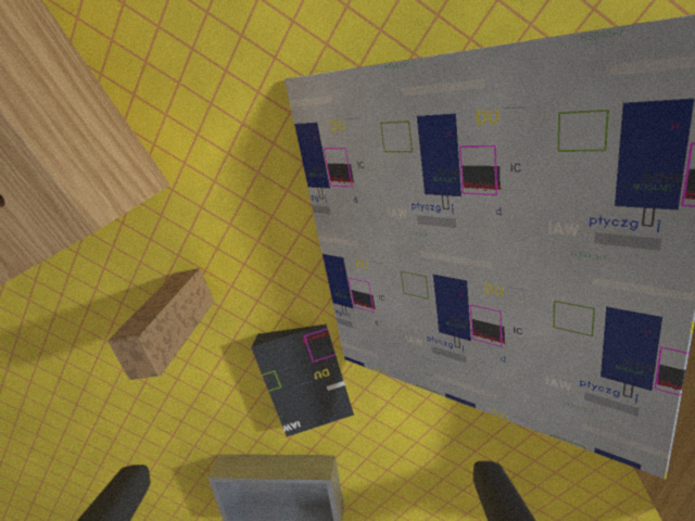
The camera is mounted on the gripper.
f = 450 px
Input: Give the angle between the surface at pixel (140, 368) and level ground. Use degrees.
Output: approximately 0°
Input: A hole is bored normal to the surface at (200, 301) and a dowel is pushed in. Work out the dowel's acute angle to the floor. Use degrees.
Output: approximately 0°
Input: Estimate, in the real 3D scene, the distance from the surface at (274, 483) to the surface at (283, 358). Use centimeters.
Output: approximately 13.3cm
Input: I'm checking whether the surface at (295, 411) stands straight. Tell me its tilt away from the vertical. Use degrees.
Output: approximately 73°
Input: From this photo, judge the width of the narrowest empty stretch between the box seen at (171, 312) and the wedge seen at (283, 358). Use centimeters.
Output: approximately 3.5cm
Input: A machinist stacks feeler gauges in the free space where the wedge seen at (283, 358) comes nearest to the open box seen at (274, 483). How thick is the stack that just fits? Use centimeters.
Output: approximately 3.5cm
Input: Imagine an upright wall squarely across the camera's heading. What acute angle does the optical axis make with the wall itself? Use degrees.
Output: approximately 27°
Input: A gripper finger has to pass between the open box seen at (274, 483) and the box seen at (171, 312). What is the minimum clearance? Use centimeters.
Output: approximately 13.8cm
